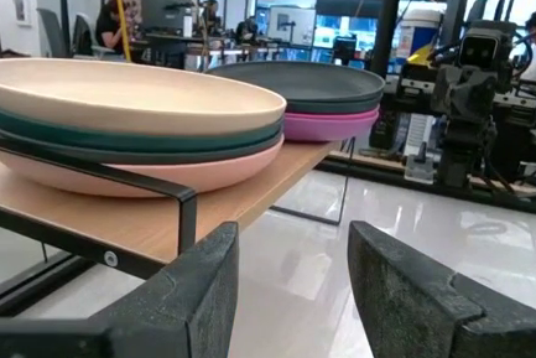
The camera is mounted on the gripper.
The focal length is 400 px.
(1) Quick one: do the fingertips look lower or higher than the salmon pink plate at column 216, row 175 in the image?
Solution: lower
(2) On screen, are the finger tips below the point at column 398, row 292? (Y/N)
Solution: N
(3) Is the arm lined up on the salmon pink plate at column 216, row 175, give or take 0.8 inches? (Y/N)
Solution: N
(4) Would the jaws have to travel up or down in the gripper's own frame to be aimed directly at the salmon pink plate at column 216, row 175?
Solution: down
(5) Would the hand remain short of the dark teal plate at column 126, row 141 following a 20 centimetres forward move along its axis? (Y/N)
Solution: N
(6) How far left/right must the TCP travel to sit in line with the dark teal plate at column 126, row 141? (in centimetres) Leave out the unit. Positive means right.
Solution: -7.3
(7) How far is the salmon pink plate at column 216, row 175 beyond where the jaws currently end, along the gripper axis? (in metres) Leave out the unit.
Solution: 0.113
